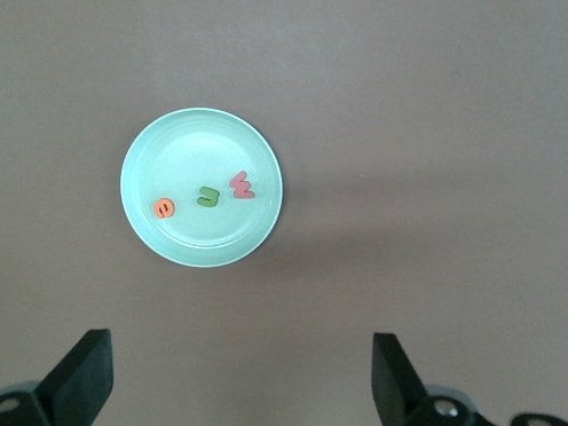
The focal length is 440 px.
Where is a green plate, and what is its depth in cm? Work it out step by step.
Position in the image: (204, 139)
Endpoints: (120, 187), (283, 187)
Apparent size = 283 - 120 = 163 px
Actual size ≈ 19.9 cm
Distance = focal length * actual size / apparent size = 440 * 19.9 / 163 = 53.7 cm
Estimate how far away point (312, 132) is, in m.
0.550
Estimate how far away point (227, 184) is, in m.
0.559
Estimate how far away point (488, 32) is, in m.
0.525
